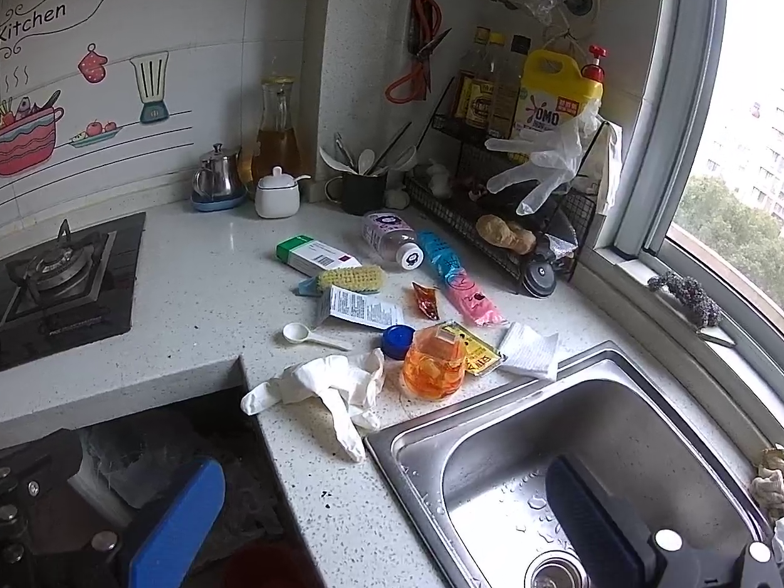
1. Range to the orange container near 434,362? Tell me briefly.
The estimated depth of the orange container near 434,362 from the camera is 37.2 centimetres.
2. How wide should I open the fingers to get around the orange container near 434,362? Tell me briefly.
The real width of the orange container near 434,362 is roughly 6.2 centimetres.
